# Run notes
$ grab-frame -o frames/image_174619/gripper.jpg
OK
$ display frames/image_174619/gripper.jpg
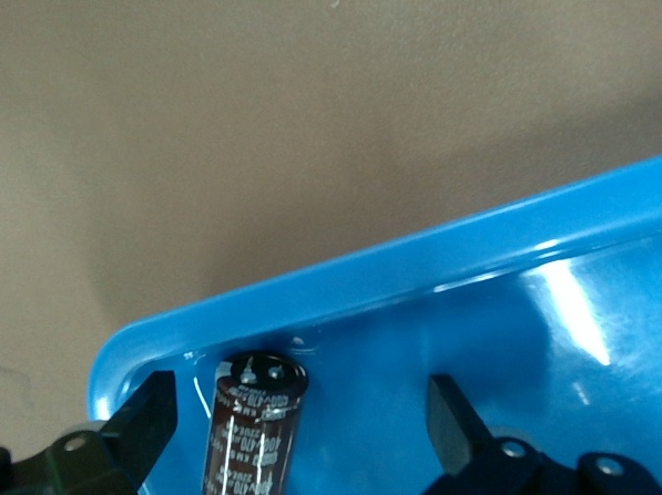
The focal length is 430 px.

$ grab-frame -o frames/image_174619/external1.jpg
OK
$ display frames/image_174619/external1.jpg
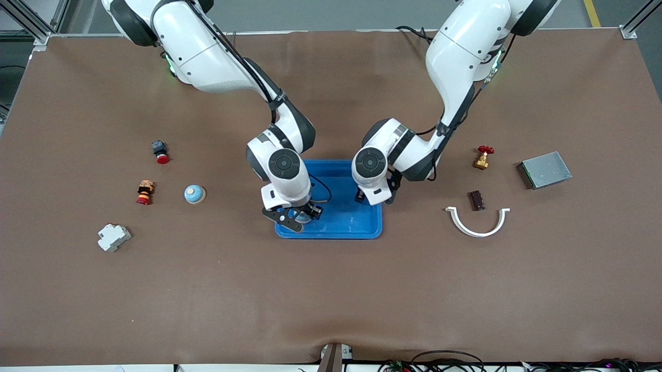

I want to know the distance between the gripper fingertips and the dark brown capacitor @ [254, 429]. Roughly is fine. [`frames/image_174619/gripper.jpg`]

approximately 39 mm

